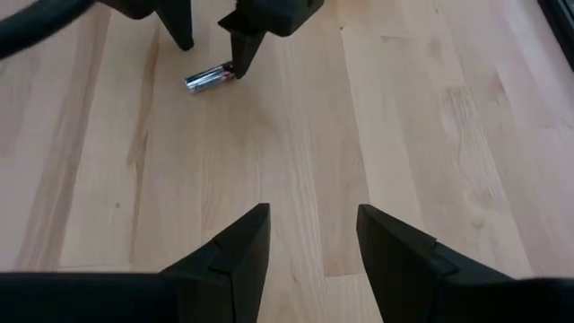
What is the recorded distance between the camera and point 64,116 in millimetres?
236

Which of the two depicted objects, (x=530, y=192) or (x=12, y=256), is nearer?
(x=12, y=256)

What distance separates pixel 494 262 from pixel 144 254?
0.287 m

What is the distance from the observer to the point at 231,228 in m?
0.081

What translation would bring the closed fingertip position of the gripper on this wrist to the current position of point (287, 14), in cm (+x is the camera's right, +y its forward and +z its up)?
(-1.1, 5.7, 10.4)

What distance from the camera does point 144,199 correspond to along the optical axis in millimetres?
223

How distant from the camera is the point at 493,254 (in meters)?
0.253

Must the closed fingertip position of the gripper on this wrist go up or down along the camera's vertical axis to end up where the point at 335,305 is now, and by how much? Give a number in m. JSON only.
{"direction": "down", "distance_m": 0.087}

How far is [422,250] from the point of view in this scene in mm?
68

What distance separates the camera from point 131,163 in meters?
0.231

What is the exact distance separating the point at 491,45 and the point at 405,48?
121 millimetres

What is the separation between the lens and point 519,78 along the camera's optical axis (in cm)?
34.2

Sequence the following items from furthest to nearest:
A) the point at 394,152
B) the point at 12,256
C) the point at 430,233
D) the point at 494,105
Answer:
the point at 494,105 → the point at 394,152 → the point at 430,233 → the point at 12,256

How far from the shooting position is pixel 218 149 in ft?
0.812

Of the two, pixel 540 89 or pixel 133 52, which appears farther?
pixel 540 89

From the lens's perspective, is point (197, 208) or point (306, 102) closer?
point (197, 208)

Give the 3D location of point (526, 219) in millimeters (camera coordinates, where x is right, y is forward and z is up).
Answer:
(225, 272, -52)

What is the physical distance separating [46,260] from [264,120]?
19.1cm

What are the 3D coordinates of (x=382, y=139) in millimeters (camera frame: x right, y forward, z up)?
(91, 278, 24)

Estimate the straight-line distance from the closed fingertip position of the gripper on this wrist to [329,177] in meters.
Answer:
0.148

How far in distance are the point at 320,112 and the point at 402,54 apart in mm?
131

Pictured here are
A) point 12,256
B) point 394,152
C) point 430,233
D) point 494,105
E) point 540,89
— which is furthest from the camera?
point 540,89

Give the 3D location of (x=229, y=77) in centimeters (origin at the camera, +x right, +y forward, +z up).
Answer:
(-5.6, 27.4, 8.2)

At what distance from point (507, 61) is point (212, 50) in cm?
34.8

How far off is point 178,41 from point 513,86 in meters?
0.371

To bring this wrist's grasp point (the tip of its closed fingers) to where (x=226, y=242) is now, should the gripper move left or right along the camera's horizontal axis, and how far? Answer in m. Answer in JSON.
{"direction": "left", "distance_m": 0.026}

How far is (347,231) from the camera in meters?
0.239
